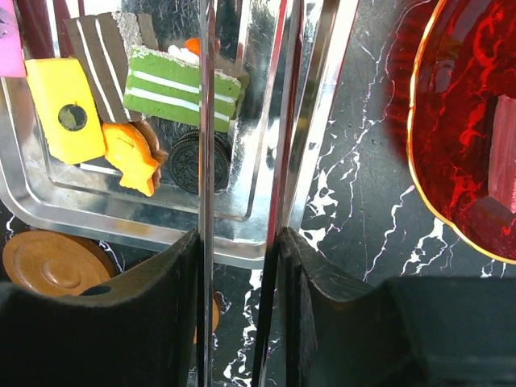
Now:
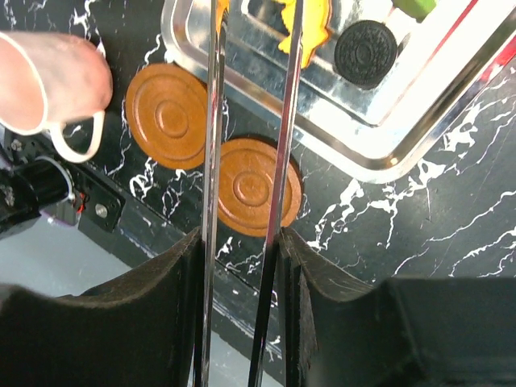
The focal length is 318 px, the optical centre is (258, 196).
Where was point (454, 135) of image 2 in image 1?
[317, 202]
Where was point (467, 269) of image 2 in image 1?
hidden
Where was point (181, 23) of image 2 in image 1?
[21, 190]
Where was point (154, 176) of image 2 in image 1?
hidden
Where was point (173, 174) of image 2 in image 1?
hidden
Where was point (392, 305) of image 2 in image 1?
on the gripper
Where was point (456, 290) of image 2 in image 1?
on the gripper
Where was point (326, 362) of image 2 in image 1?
on the gripper
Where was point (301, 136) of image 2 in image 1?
hidden
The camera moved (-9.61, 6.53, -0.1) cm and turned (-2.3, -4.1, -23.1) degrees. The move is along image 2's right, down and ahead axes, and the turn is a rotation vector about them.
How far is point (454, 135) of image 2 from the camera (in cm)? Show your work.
Match in image 1: (317, 202)
Lens distortion: small
Corrected for the turn = (317, 202) rotated by (2.3, 4.1, 23.1) degrees = (336, 217)
Disparity in x = 336 - 454 = -118 px
Pixels from centre = 336 - 258 = 78 px
Depth = (focal length * move right - pixels from centre * move ahead) / disparity = (318 * (-9.61) - 78 * (-0.1)) / (-118) = (-3055.98 - (-7.8)) / (-118) = -3048.18 / (-118) = 25.8 cm
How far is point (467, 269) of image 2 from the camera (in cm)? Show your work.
Match in image 1: hidden, so can't triangulate
Estimated depth: about 29.5 cm
